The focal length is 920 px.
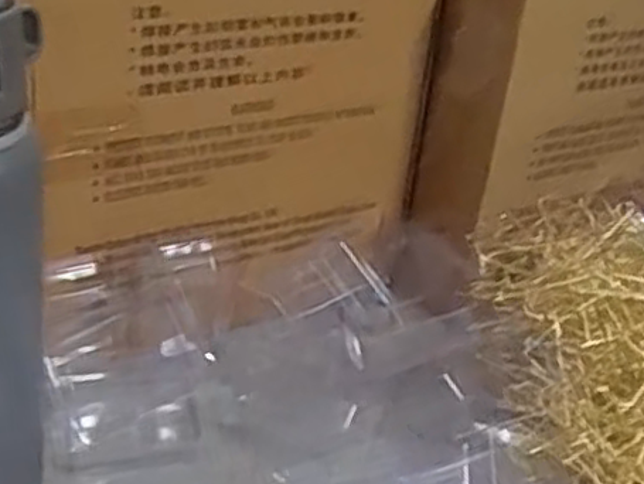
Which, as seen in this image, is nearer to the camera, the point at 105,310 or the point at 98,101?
the point at 98,101

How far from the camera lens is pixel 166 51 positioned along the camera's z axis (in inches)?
20.56

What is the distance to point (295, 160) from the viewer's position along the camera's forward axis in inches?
24.20

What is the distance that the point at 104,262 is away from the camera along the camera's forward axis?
1.853 ft

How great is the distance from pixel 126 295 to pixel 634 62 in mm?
396

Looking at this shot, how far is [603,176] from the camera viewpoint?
0.70 m

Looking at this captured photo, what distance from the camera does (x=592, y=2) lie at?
600 millimetres

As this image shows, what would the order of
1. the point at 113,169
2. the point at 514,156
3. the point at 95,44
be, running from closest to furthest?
the point at 95,44 → the point at 113,169 → the point at 514,156

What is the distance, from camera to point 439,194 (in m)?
0.65

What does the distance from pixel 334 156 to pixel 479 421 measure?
0.20 meters

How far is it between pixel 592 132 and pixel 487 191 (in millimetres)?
108

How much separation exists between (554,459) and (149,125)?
29.6 cm

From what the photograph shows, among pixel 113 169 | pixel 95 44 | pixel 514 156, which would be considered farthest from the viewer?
pixel 514 156

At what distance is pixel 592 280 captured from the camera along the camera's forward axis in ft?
1.77

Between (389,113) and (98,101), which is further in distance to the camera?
(389,113)

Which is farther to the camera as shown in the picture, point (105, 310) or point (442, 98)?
point (442, 98)

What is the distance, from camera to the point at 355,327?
61.8 cm

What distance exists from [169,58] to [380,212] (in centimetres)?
22.2

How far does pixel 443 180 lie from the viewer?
645 millimetres

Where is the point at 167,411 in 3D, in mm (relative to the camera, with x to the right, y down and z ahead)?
(-93, 101, 561)

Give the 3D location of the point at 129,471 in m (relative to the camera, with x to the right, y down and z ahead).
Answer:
(-0.108, 0.127, 0.522)

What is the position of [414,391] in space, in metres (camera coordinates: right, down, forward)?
(0.054, 0.088, 0.556)

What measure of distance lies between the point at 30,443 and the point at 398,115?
32.4 cm
